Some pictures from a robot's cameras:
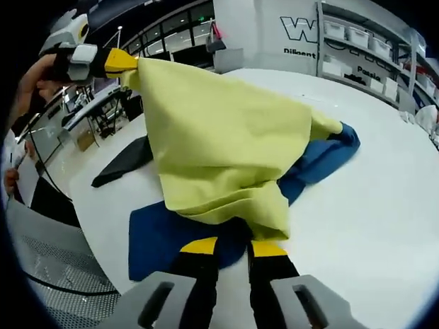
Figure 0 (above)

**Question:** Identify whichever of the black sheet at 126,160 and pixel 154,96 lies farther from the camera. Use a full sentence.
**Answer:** Of the black sheet at 126,160 and pixel 154,96, the one sitting further away is the black sheet at 126,160.

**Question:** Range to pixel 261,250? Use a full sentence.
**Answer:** The estimated depth of pixel 261,250 from the camera is 3.3 inches.

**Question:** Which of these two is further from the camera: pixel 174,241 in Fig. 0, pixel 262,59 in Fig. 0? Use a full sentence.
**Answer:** Checking pixel 174,241 in Fig. 0 against pixel 262,59 in Fig. 0, the farther from the camera turns out to be pixel 262,59 in Fig. 0.

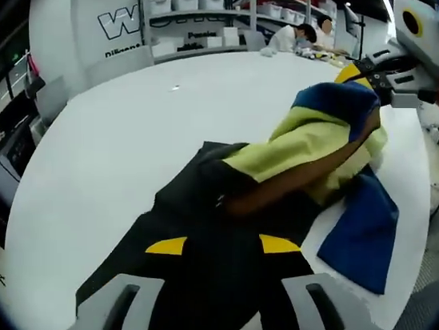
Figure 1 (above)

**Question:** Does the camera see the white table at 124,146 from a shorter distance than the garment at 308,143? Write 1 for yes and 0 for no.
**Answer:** 0

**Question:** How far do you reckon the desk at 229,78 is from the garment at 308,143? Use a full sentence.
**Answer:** The distance of the desk at 229,78 from the garment at 308,143 is about 15.5 inches.

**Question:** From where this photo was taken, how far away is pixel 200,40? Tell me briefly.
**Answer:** Along the camera's viewing axis, pixel 200,40 is 79.6 inches out.

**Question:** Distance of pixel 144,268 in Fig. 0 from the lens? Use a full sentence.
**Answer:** The z-distance from the camera to pixel 144,268 in Fig. 0 is 4.3 inches.

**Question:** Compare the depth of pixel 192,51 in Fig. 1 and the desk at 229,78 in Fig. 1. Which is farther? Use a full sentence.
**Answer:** Of the pair pixel 192,51 in Fig. 1 and the desk at 229,78 in Fig. 1, the one farther out is pixel 192,51 in Fig. 1.

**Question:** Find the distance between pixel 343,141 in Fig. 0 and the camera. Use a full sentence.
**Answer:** Seen from the camera, pixel 343,141 in Fig. 0 lies at a depth of 7.4 inches.

